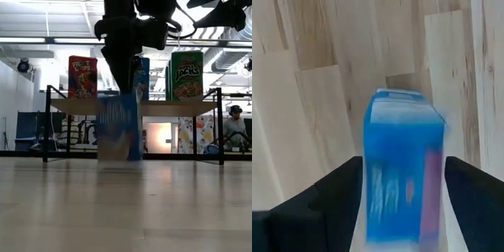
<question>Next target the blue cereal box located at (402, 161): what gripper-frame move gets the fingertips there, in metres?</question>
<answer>0.002 left, then 0.001 up, then 0.004 forward</answer>
